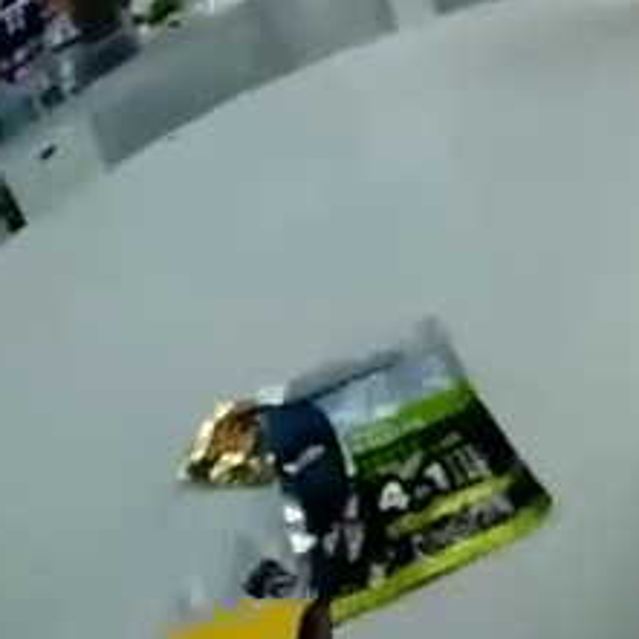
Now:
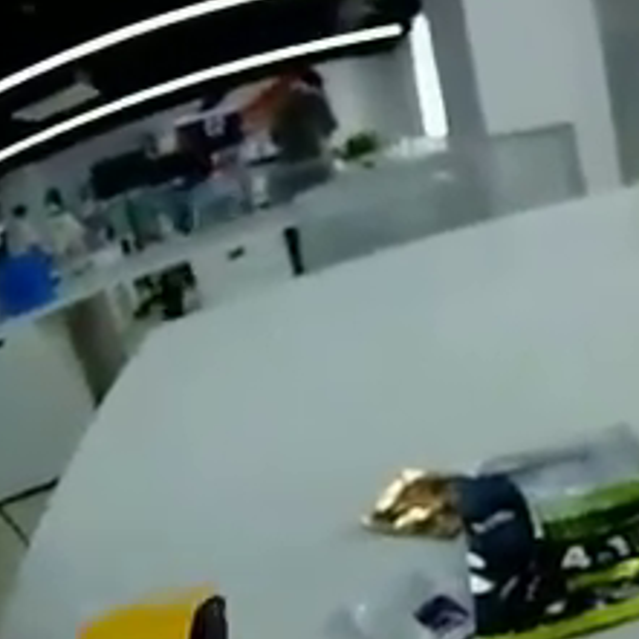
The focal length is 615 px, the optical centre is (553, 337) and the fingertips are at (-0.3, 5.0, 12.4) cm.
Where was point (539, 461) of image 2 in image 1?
[344, 376]
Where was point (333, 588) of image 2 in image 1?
[168, 562]
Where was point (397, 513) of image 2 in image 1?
[211, 460]
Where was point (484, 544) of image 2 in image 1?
[298, 489]
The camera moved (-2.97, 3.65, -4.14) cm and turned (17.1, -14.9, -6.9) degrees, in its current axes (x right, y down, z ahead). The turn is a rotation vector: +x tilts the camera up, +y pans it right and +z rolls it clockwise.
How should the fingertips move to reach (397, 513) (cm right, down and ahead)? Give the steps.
In image 1: (211, 460)
Lens distortion: noticeable, but triangulation still works here
Corrected for the turn = (211, 460) rotated by (-17.1, 14.9, 6.9) degrees = (354, 610)
Shift in y = 610 - 513 = 97 px
Pixels from centre = 610 - 337 = 273 px
Depth = (focal length * move down - pixels from centre * move ahead) / shift = (615 * 3.65 - 273 * (-4.14)) / 97 = (2244.75 - (-1130.22)) / 97 = 3374.97 / 97 = 34.8 cm
Right of the camera: about -9.3 cm
Down from the camera: about 10.5 cm
From the fingertips = (right, down, depth) - fingertips = (-9.3, 10.5, 34.8) - (-0.3, 5.0, 12.4) = (-9.0, 5.5, 22.4) cm
Between the fingers? no
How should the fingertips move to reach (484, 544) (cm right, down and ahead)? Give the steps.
In image 1: (298, 489)
Lens distortion: noticeable, but triangulation still works here
Corrected for the turn = (298, 489) rotated by (-17.1, 14.9, 6.9) degrees = (425, 660)
Shift in y = 660 - 544 = 116 px
Pixels from centre = 660 - 337 = 323 px
Depth = (focal length * move down - pixels from centre * move ahead) / shift = (615 * 3.65 - 323 * (-4.14)) / 116 = (2244.75 - (-1337.22)) / 116 = 3581.97 / 116 = 30.9 cm
Right of the camera: about -3.6 cm
Down from the camera: about 10.9 cm
From the fingertips = (right, down, depth) - fingertips = (-3.6, 10.9, 30.9) - (-0.3, 5.0, 12.4) = (-3.3, 5.9, 18.5) cm
Between the fingers? no
